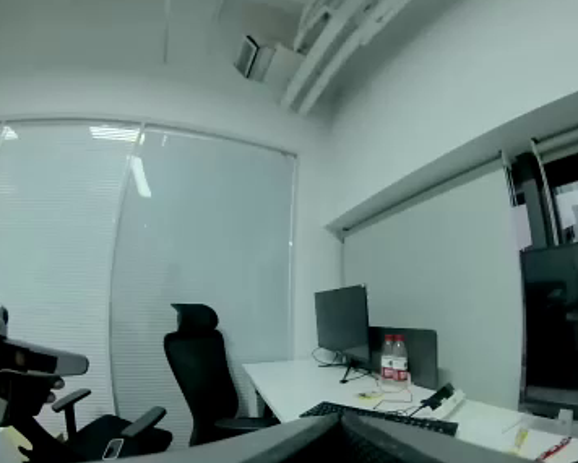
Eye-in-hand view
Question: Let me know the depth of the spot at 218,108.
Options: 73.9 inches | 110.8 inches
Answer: 73.9 inches

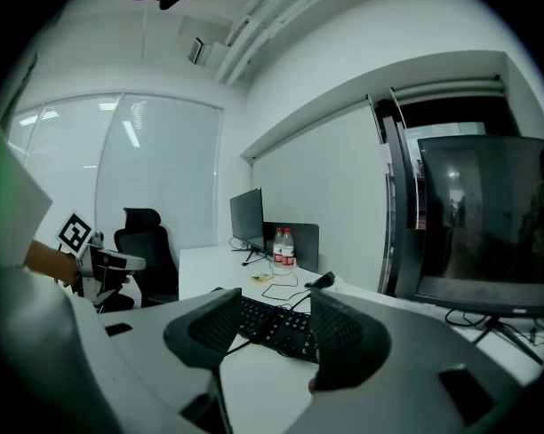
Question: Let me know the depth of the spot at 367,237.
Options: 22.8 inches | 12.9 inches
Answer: 22.8 inches

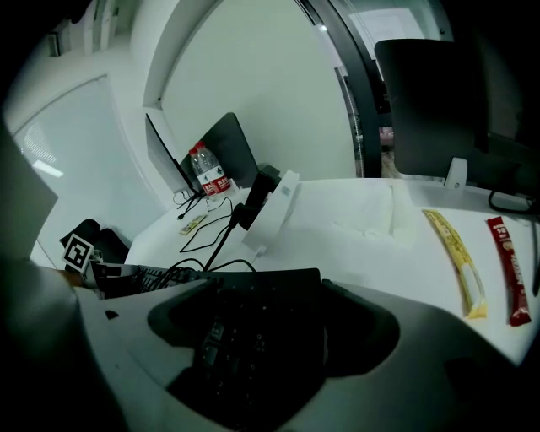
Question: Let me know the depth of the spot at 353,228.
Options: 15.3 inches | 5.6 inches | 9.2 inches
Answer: 5.6 inches

